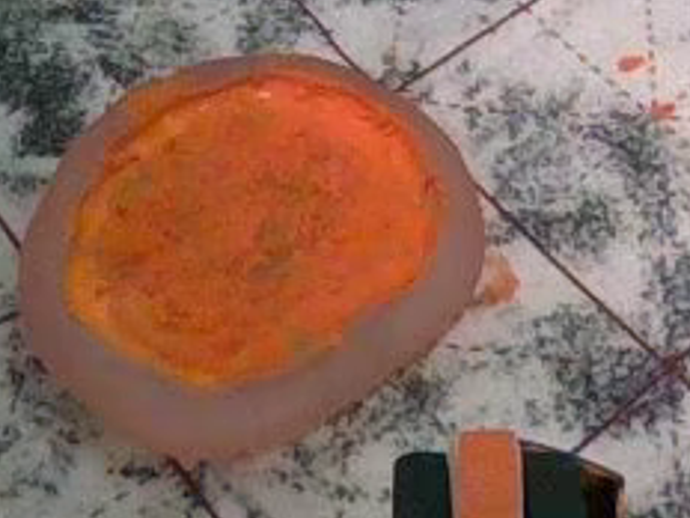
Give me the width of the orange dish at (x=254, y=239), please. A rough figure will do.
10 centimetres

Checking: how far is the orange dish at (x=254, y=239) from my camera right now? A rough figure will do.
26 centimetres

